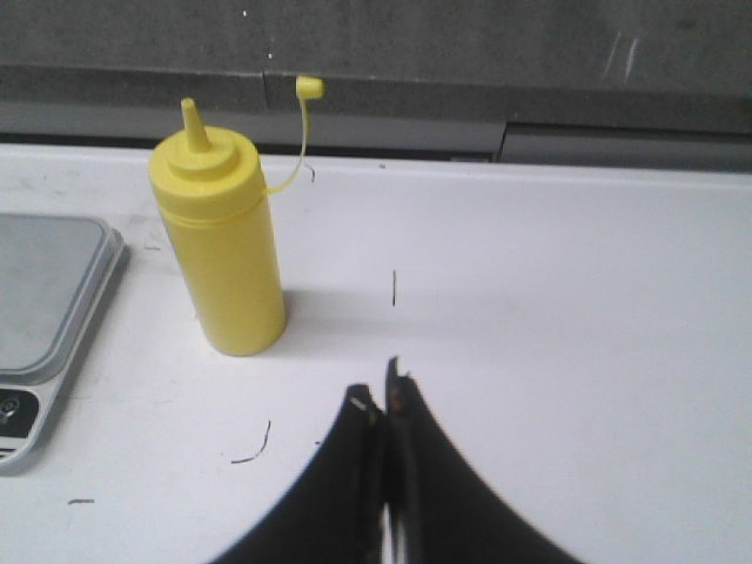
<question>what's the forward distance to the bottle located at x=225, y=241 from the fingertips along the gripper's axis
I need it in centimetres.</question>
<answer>Something like 21.8 centimetres.</answer>
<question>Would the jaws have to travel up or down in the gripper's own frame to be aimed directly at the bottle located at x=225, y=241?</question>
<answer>The gripper should go down.</answer>
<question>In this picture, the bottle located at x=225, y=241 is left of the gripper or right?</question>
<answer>Confirmed: left.</answer>
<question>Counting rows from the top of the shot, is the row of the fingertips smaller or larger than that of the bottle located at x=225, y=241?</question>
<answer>The row number is larger for the fingertips.</answer>
